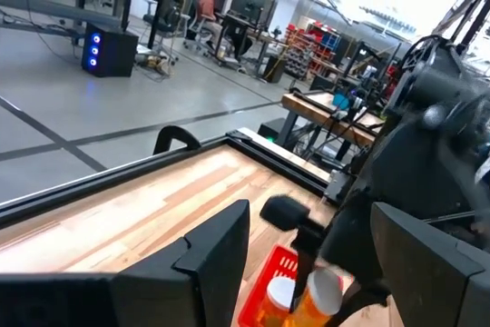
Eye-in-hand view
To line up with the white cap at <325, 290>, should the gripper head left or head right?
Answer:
Right
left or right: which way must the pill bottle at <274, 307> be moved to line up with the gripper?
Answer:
Right
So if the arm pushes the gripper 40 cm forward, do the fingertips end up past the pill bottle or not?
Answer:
Yes
